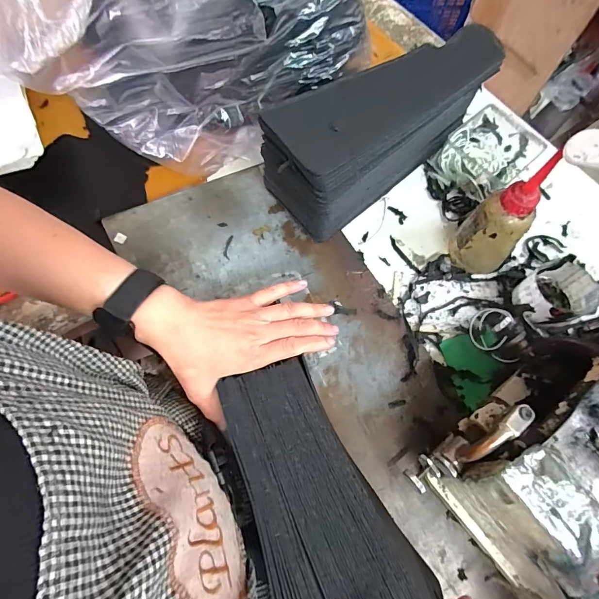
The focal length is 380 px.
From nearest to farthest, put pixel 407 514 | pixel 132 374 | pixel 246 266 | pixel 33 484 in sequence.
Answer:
pixel 33 484 < pixel 132 374 < pixel 407 514 < pixel 246 266

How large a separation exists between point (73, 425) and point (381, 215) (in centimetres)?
42.1

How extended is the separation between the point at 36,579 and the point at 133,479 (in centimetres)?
8.4

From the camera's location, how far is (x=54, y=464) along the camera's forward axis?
15.6 cm

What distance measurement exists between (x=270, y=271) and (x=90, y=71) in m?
0.363

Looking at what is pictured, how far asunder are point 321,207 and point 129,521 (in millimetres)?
313

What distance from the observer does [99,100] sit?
53.2cm

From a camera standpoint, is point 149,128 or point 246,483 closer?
point 246,483

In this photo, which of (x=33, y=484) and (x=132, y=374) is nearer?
(x=33, y=484)

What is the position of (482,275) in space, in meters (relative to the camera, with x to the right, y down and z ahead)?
(0.226, -0.029, 0.466)

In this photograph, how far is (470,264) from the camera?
1.490 feet

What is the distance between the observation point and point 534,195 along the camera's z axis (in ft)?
1.191

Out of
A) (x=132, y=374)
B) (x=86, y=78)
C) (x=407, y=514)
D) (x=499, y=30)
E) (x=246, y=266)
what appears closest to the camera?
(x=132, y=374)

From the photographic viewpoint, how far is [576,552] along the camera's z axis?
0.259 m

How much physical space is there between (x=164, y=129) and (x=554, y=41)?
54.60 inches

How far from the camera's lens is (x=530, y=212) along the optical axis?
0.378 meters

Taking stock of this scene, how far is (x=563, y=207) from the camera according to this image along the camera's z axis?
1.675 ft

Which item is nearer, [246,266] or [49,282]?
[49,282]

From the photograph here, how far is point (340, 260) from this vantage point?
467 millimetres

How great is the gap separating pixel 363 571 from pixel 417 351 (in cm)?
22.4

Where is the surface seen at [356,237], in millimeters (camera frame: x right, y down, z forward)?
(73, -79, 479)

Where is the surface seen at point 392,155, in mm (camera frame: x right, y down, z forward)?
(104, -161, 421)

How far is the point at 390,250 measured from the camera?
47.6cm
